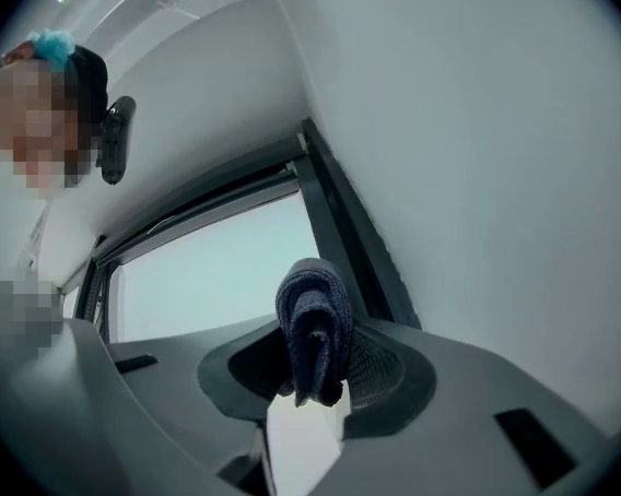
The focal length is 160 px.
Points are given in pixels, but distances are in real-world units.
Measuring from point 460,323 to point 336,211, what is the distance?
0.176 m

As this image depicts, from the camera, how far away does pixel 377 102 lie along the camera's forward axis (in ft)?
0.224

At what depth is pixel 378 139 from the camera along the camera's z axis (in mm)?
88

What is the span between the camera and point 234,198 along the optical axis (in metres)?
0.299

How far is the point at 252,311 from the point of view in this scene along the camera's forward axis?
0.318m

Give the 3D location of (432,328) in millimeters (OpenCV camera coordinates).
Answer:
(85, 59, 94)

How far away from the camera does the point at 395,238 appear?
123 mm

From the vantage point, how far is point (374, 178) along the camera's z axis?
4.80 inches

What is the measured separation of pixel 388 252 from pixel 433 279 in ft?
0.193

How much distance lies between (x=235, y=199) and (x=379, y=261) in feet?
0.928

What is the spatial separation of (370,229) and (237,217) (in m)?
0.345

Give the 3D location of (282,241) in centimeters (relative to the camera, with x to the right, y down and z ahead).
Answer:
(-6.0, -1.3, 35.5)

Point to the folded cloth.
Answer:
(315, 327)

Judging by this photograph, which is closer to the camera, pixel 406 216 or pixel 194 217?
pixel 406 216

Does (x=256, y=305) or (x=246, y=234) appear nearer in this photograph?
(x=256, y=305)

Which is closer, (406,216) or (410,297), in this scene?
(406,216)

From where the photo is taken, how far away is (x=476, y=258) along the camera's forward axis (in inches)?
1.78

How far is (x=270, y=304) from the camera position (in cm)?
31.7
